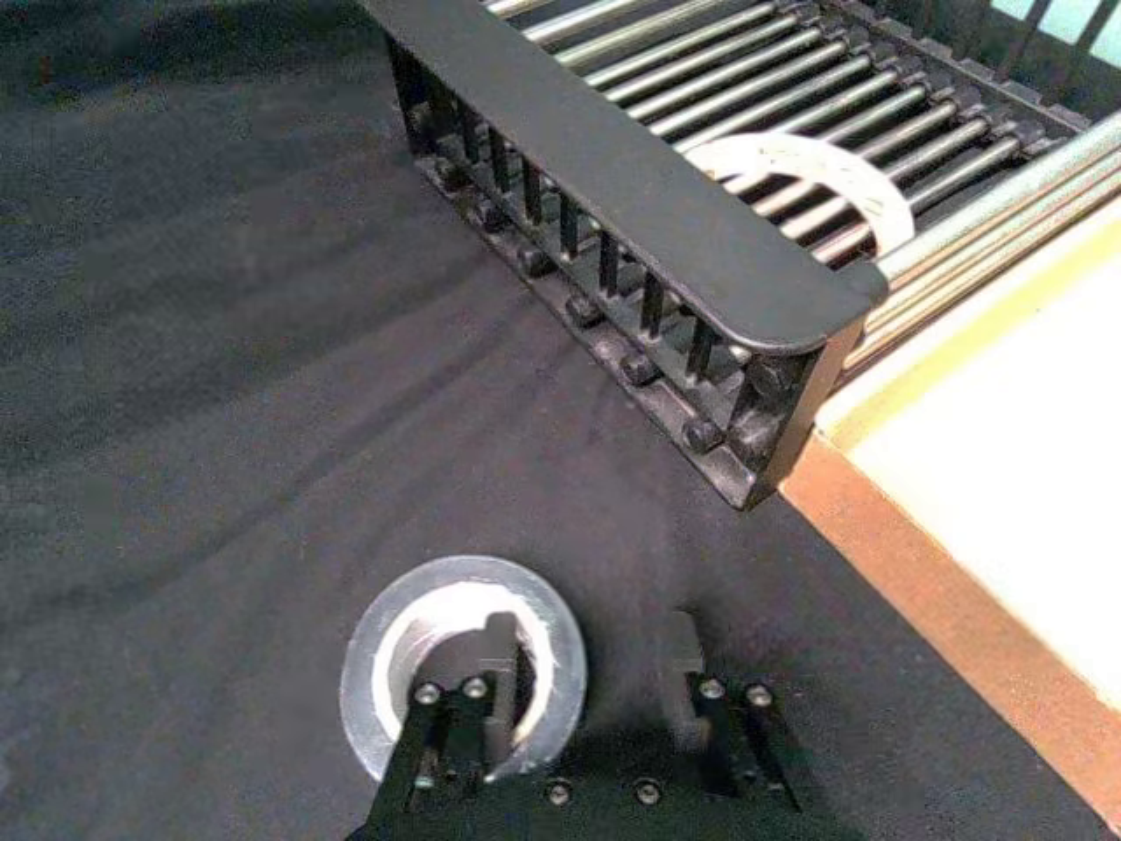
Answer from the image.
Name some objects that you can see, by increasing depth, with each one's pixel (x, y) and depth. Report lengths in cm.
black dish rack: [726, 330]; 13.8 cm
white ring: [440, 600]; 18.2 cm
white ring: [874, 197]; 26.0 cm

